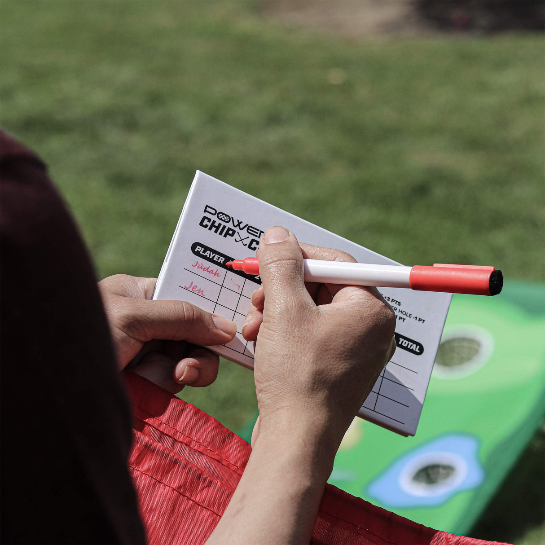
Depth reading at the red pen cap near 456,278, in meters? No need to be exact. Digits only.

0.40

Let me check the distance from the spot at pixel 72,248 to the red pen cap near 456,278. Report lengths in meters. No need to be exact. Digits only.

0.19

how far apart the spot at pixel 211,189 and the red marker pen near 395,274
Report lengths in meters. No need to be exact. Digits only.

0.14

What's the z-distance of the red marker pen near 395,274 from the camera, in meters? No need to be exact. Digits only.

0.42

